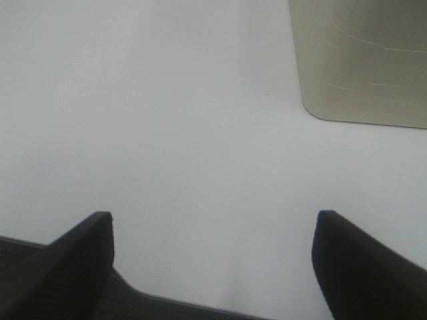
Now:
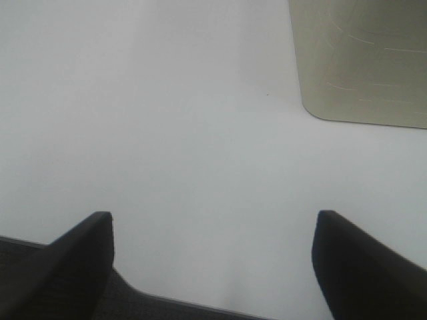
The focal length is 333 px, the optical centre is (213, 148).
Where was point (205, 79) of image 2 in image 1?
[205, 78]
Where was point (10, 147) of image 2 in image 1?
[10, 146]
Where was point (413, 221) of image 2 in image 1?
[413, 221]
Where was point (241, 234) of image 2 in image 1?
[241, 234]
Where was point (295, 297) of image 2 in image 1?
[295, 297]
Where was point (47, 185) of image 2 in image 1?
[47, 185]
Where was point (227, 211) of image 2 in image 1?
[227, 211]
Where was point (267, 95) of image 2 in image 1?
[267, 94]
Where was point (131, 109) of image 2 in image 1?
[130, 109]
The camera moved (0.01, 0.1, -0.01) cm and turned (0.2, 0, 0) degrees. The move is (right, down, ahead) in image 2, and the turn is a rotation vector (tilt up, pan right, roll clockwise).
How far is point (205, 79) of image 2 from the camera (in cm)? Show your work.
Same point in image 1: (205, 78)
Lens distortion: small
Corrected for the turn = (205, 78) rotated by (-0.2, 0, 0) degrees = (205, 79)
Parallax in x = 205 − 205 = 0 px, too small to triangulate
Estimated depth ≈ 45.2 cm
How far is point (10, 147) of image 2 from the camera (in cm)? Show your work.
Same point in image 1: (10, 146)
Lens distortion: small
Corrected for the turn = (10, 146) rotated by (-0.2, 0, 0) degrees = (10, 147)
Parallax in x = 10 − 10 = 0 px, too small to triangulate
Estimated depth ≈ 37.3 cm
